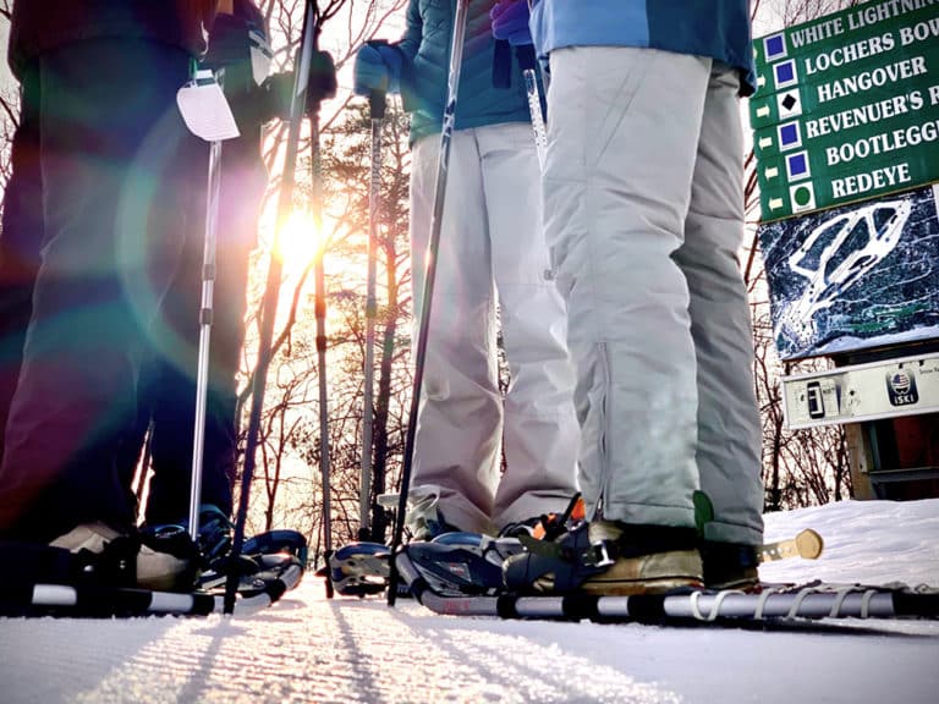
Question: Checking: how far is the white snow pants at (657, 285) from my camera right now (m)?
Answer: 1.74

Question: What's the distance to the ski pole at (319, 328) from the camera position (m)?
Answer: 2.37

